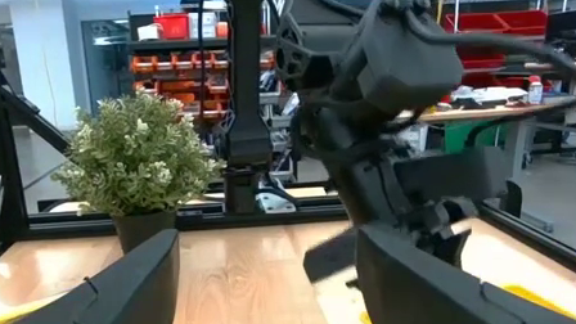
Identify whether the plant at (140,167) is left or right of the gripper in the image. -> left
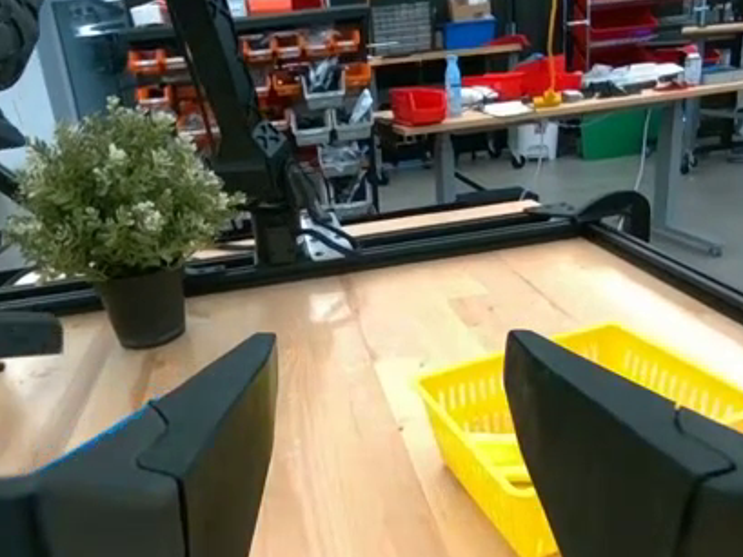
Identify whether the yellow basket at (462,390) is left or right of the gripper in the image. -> right
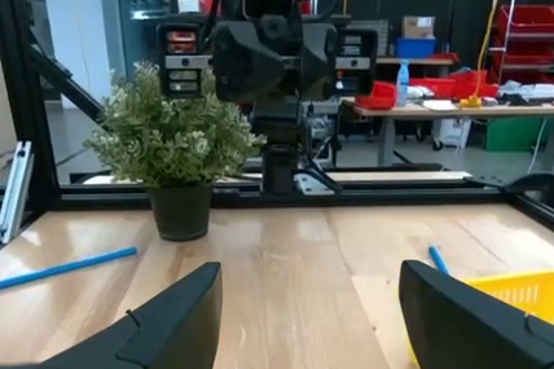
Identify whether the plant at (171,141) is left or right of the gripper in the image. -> left
